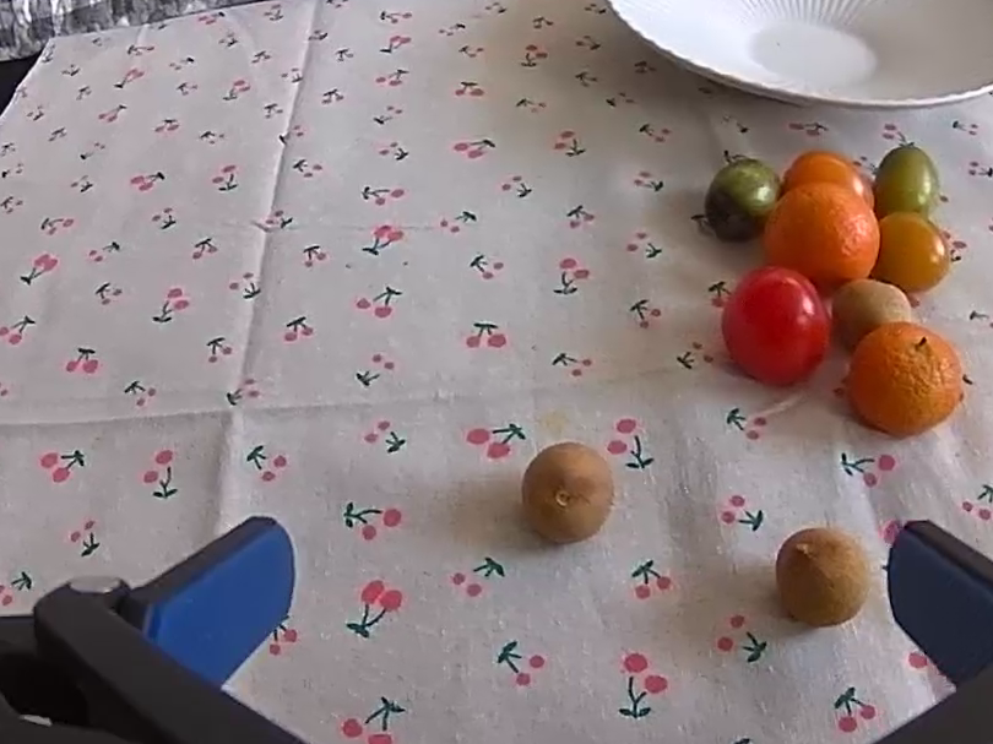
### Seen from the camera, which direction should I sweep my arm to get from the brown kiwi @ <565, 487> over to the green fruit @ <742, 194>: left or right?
right

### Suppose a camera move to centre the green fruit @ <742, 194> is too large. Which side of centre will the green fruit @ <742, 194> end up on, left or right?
left

